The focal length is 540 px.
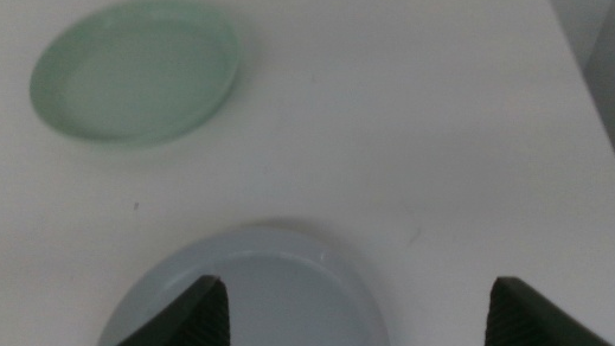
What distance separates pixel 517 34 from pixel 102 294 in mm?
414

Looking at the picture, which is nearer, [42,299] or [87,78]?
[42,299]

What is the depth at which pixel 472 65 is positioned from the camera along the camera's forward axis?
0.47m

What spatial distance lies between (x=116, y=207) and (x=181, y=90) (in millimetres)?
127

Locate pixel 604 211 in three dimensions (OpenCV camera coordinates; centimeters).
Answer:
(21.7, 2.8, 38.6)

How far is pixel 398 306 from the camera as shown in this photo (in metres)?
0.37

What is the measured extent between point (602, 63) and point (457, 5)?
1.154 feet

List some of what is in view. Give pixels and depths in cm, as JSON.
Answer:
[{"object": "grey bowl", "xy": [252, 305], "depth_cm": 37.2}, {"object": "mint green bowl", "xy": [135, 70], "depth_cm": 51.6}, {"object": "white bench", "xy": [424, 111], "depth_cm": 45.4}]

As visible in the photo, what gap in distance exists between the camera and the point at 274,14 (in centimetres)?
54.1

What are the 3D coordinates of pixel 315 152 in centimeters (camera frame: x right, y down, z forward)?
(0.7, -1.7, 44.3)

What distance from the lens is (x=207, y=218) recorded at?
41.9cm

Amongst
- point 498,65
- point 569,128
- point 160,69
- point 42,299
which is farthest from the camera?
point 160,69

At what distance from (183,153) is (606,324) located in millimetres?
339

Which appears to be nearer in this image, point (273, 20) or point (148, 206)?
point (148, 206)

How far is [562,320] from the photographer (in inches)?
3.65

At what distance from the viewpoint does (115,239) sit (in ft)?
1.37

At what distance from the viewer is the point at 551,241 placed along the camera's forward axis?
37.9 centimetres

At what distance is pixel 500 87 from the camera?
458 millimetres
